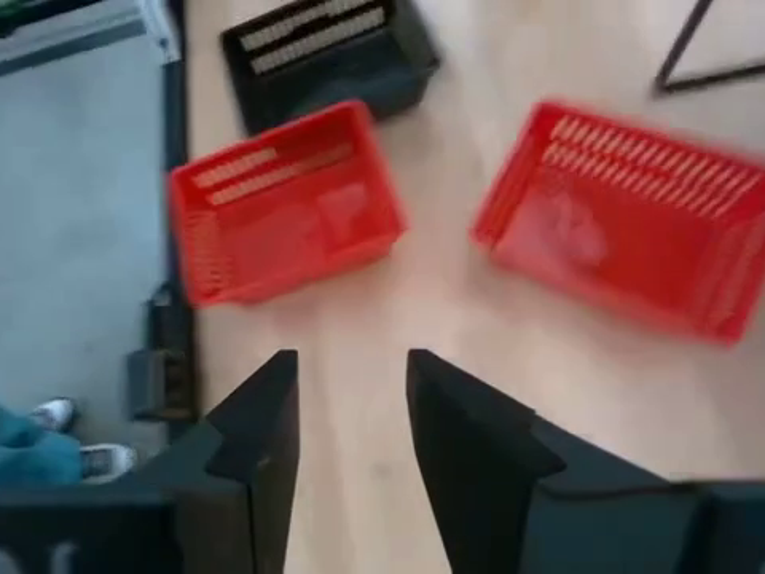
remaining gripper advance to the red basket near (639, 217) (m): 0.253
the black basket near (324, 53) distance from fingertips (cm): 41.5
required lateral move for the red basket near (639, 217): right
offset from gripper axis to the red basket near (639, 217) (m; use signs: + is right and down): 0.216, 0.023
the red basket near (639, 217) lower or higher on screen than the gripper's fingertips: higher
